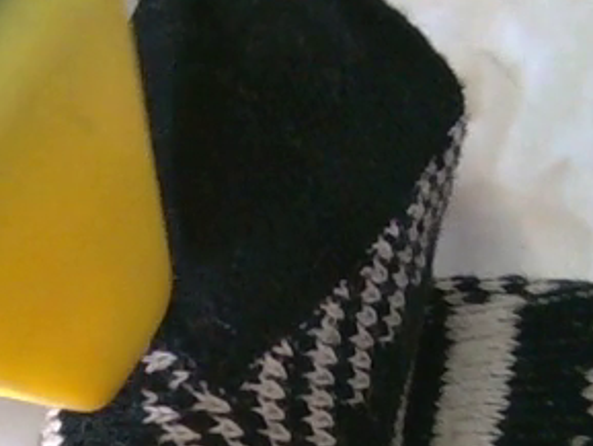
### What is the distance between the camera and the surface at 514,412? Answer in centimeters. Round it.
approximately 10 cm

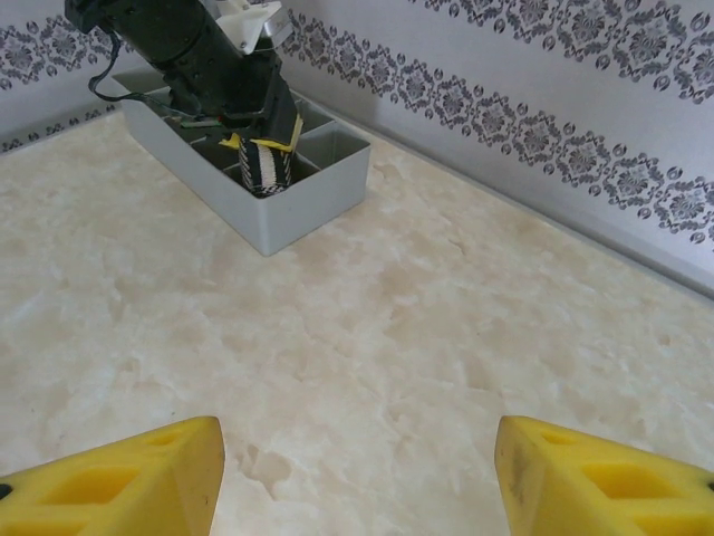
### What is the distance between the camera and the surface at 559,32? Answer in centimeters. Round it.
approximately 47 cm

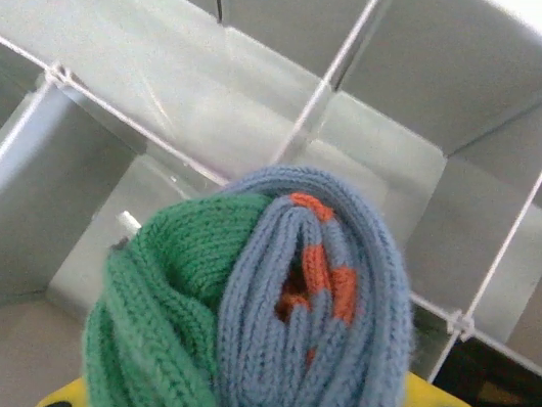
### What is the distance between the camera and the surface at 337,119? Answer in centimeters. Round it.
approximately 19 cm

